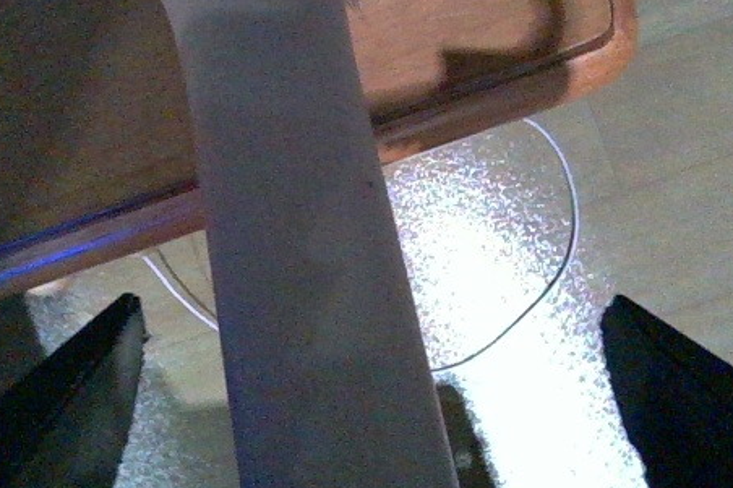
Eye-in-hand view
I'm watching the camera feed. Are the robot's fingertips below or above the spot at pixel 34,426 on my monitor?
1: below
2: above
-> 2
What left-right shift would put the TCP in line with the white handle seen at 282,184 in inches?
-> left by 0.5 inches
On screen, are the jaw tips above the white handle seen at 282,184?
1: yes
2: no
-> 2
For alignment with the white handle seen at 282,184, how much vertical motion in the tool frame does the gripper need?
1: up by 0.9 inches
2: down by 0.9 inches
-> 1
